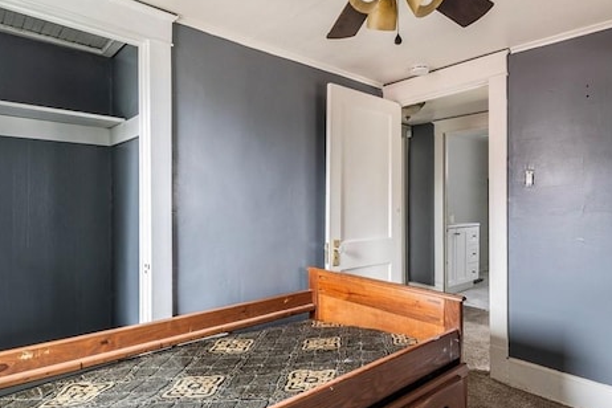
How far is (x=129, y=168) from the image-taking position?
8.22 feet

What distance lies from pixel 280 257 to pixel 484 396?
1.58 metres

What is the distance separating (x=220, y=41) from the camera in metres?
2.30

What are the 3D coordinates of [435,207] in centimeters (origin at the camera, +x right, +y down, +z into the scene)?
(164, 4, 470)

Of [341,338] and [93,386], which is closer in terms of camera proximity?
[93,386]

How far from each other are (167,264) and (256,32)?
1427 mm

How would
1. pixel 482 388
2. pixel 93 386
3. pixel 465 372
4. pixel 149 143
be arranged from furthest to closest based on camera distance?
pixel 482 388 → pixel 149 143 → pixel 465 372 → pixel 93 386

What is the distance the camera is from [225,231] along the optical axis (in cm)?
230

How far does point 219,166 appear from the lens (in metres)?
2.29

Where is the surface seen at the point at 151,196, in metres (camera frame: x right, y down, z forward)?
(-0.79, -0.04, 2.02)

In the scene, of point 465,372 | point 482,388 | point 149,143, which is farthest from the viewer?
point 482,388

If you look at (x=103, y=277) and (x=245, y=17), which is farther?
(x=103, y=277)

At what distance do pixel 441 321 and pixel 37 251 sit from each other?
2539 mm

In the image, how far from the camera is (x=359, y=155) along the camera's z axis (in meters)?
2.78

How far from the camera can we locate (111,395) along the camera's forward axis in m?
1.28

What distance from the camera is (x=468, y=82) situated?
2.66 m

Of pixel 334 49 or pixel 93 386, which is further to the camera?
pixel 334 49

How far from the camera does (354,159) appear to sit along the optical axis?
9.01 feet

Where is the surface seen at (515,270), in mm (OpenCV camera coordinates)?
(1401, 446, 2435)

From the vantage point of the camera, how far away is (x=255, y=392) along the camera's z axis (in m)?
1.28

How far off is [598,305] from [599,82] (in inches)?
50.8

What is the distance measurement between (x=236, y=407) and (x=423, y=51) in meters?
2.33

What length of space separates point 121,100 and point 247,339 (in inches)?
74.0
